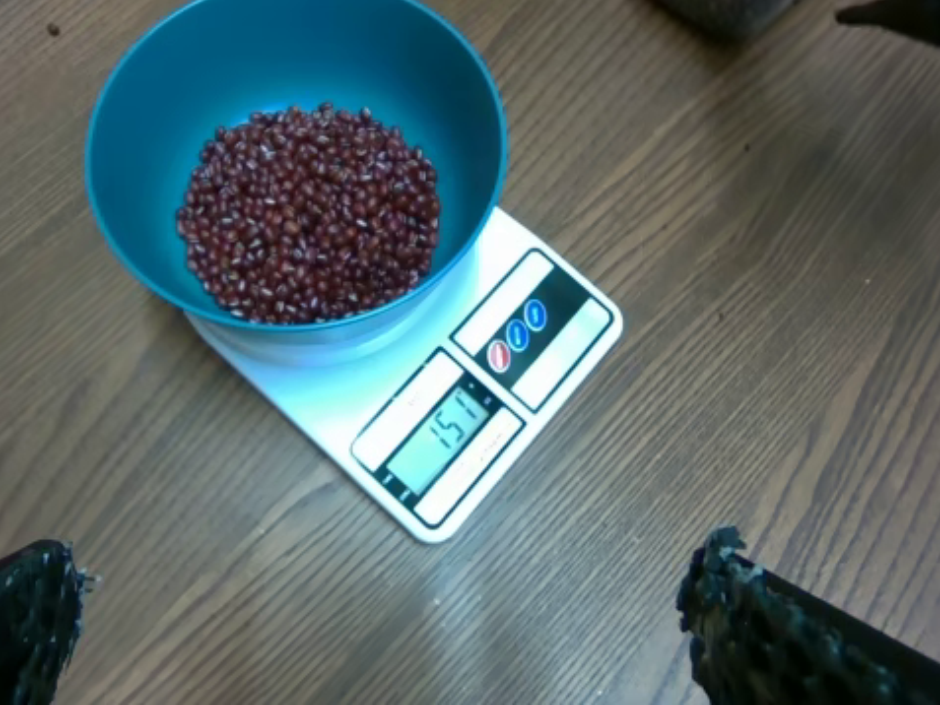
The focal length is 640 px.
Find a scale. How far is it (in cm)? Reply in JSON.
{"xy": [424, 398], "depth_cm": 30.3}
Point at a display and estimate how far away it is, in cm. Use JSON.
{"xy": [442, 436], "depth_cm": 30.0}
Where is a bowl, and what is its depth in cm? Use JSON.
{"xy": [251, 54], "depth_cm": 29.9}
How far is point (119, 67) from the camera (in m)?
0.26
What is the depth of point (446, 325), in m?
0.31
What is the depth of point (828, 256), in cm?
34.9
